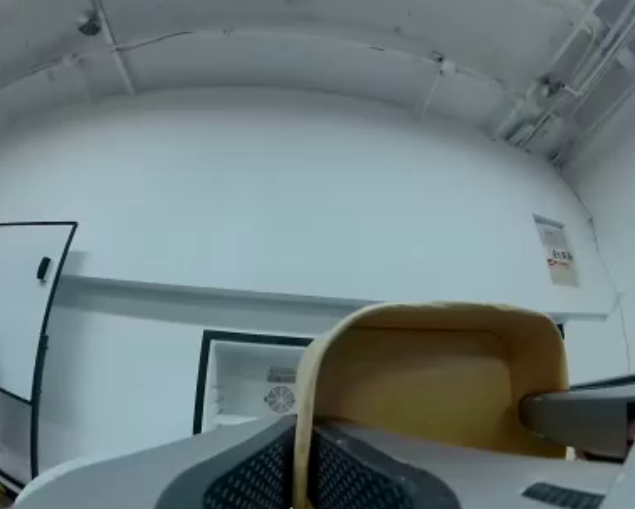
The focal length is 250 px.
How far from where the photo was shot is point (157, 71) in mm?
1614

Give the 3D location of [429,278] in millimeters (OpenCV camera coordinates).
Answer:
(609, 119, 1322)

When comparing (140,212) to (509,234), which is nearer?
(140,212)

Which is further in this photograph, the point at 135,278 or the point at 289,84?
the point at 289,84

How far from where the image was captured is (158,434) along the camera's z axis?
903 mm

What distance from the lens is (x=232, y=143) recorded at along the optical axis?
1541 millimetres

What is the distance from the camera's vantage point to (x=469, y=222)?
1.544 metres

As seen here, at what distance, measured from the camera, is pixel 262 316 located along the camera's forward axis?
1232mm

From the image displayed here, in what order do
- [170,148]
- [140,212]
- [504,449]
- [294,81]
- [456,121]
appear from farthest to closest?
[456,121] > [294,81] > [170,148] > [140,212] > [504,449]

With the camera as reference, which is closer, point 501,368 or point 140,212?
point 501,368

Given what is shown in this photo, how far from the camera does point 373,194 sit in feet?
4.942

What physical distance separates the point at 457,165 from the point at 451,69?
26.91 inches

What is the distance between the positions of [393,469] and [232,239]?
1285 millimetres

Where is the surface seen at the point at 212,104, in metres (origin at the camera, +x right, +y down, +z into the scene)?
(-0.765, -1.138, 1.703)

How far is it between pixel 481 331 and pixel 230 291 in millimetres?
1136

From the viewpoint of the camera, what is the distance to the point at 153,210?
1.260 m

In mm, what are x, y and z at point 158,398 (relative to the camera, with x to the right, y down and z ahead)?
(-771, 686, 977)

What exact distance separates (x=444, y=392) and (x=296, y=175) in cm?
147.7

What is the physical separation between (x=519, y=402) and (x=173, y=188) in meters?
1.620

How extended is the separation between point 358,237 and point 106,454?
1757 millimetres

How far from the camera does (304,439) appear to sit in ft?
0.279

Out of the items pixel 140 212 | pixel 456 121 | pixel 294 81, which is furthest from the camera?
pixel 456 121

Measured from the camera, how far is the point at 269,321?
4.025 ft
